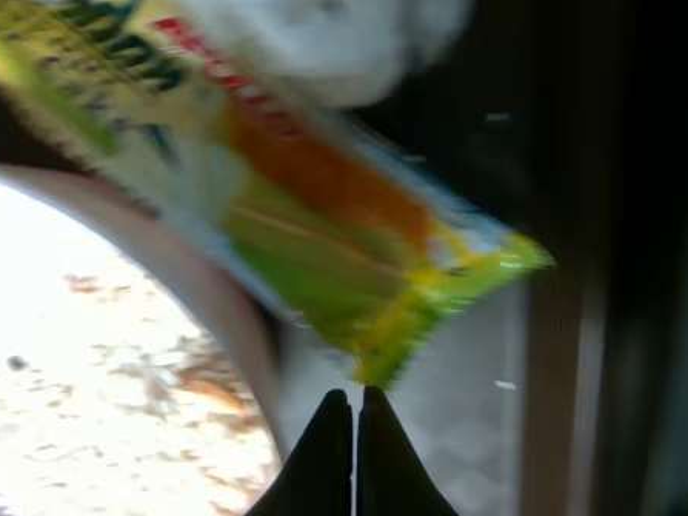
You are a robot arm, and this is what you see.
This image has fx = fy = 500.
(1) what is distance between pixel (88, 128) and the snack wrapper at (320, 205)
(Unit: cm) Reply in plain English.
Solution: They're about 5 centimetres apart.
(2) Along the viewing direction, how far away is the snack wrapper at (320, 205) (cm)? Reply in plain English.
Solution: Close to 11 centimetres.
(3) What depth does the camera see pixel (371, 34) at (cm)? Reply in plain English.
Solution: I'd estimate 8 centimetres.
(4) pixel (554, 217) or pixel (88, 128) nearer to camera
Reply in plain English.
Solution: Pixel (88, 128) is closer.
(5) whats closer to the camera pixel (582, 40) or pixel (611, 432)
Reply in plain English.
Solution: pixel (582, 40)
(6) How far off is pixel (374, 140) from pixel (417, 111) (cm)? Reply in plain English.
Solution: Close to 1 centimetre.
